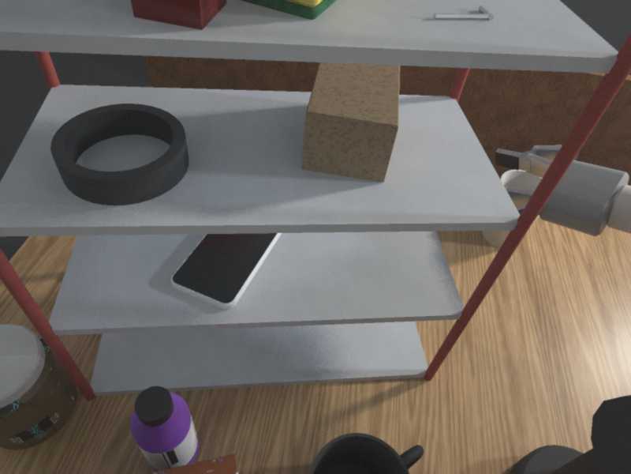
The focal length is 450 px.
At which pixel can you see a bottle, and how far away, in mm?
(164, 429), 387 mm

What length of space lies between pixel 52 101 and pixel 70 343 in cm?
28.9

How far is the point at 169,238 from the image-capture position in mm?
478

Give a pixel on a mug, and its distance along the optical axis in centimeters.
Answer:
[363,457], 45.1 centimeters

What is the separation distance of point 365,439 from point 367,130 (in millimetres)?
278

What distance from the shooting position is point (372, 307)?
442 millimetres

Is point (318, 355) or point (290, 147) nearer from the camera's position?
point (290, 147)

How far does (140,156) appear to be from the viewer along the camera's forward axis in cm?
36.0

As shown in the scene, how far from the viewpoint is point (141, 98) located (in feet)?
1.360

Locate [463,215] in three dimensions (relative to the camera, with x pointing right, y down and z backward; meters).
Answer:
(0.114, -0.017, -0.348)

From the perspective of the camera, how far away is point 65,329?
39.8 centimetres

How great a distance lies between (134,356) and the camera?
0.525 meters

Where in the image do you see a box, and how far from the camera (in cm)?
[352, 120], 32.7 cm

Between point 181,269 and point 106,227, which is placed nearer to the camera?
point 106,227

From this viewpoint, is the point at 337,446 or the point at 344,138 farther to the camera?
the point at 337,446

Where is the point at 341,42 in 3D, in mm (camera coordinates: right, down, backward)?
(14, -101, -234)

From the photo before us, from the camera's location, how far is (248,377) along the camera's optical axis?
0.521 meters

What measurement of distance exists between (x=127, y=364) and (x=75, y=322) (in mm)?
135

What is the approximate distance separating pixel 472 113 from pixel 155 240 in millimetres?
666

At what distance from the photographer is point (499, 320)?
0.616 meters
